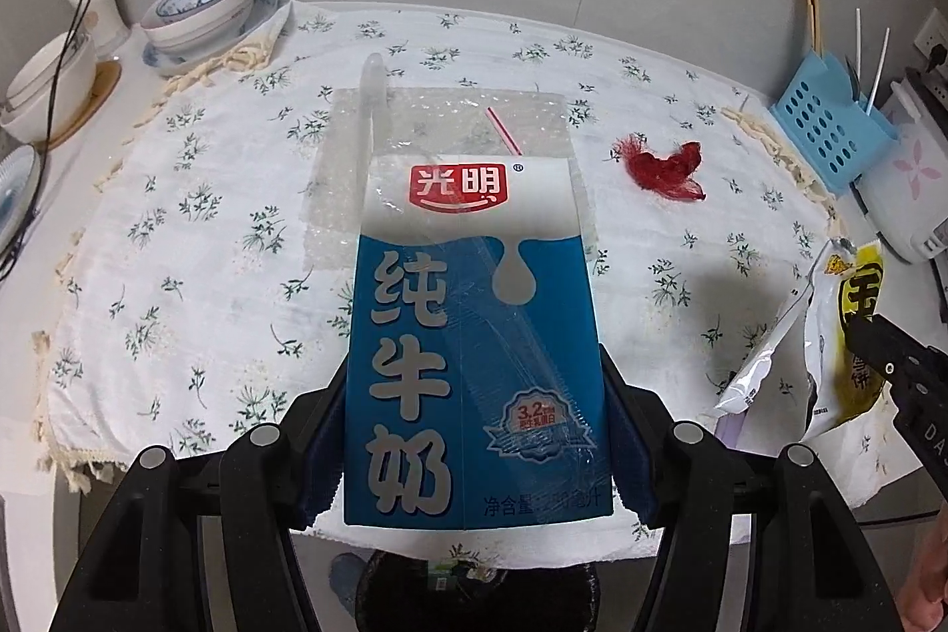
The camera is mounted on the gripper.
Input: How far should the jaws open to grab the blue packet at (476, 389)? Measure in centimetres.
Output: 6.1cm
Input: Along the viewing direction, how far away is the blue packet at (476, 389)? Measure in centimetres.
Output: 9.2cm
